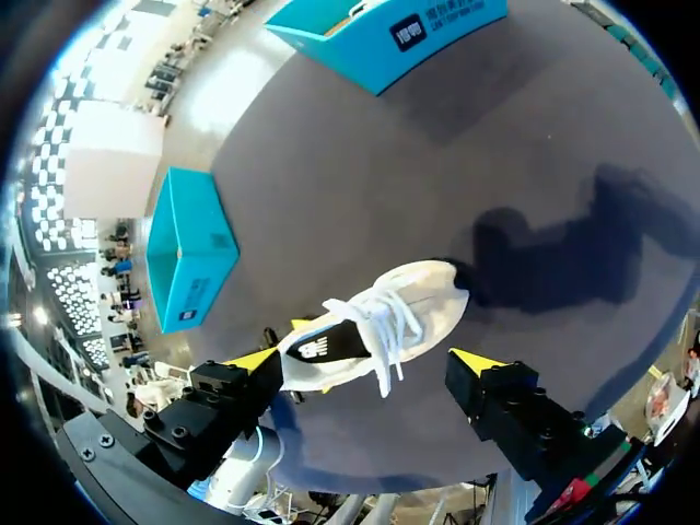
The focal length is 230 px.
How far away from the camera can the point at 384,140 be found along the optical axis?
0.292 m

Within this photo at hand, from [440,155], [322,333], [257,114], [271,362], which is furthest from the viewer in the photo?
[257,114]

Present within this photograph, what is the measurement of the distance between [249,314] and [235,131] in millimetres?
465

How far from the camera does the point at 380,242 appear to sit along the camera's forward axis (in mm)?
308

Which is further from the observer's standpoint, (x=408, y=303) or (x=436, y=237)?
(x=436, y=237)

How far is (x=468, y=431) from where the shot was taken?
26.4 centimetres

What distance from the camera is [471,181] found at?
248 millimetres

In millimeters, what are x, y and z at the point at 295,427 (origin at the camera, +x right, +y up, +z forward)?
(-161, -366, 425)

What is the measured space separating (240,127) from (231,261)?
348 millimetres

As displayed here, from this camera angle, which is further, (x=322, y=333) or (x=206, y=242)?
(x=206, y=242)

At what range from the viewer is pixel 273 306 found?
1.337 feet

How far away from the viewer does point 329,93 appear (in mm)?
324

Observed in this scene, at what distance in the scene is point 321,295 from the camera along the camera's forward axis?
35.6 cm

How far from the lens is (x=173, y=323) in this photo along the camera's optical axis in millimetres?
456

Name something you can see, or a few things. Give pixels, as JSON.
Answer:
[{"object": "shoe", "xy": [373, 334]}]

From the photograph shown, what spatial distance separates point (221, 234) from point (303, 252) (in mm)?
228

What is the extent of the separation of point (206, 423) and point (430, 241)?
27.9cm

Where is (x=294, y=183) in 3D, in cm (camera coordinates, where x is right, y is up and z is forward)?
(-12.2, 14.8, 36.6)
